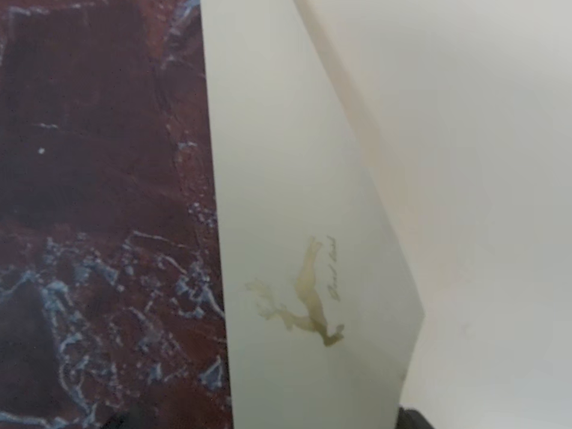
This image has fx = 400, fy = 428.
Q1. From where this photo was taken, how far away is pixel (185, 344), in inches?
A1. The depth is 4.7 inches.

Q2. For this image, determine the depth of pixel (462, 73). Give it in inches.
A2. The camera is 4.7 inches from pixel (462, 73).

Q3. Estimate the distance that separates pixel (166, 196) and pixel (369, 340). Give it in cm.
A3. They're about 7.1 centimeters apart.

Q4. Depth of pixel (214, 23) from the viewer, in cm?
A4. 11.7 centimeters from the camera.

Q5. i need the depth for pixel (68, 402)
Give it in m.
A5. Somewhere near 0.118 meters.

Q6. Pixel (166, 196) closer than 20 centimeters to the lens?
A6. Yes.

